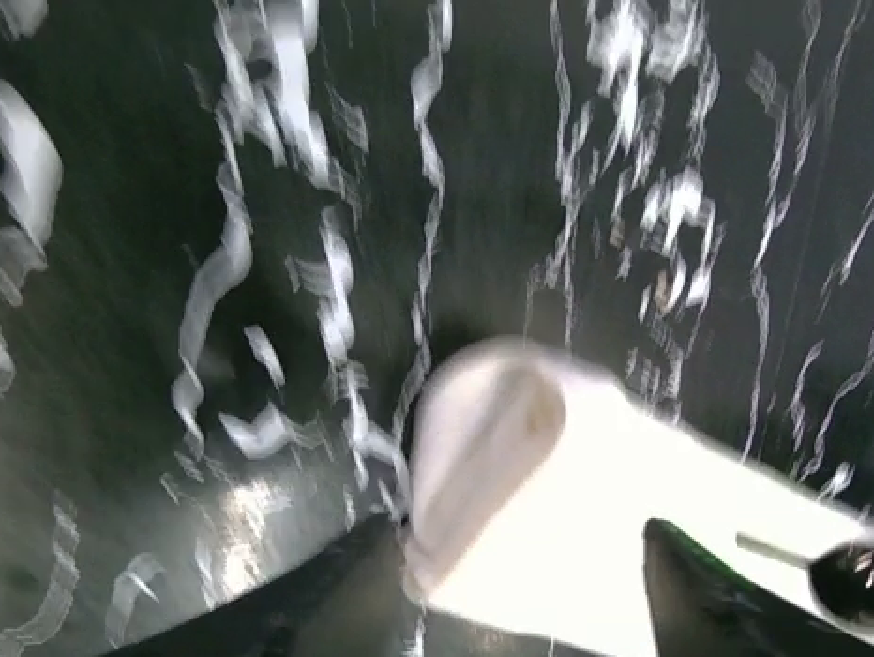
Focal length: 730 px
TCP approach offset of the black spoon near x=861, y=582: 3.0in
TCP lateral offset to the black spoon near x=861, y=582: right: 5.7in
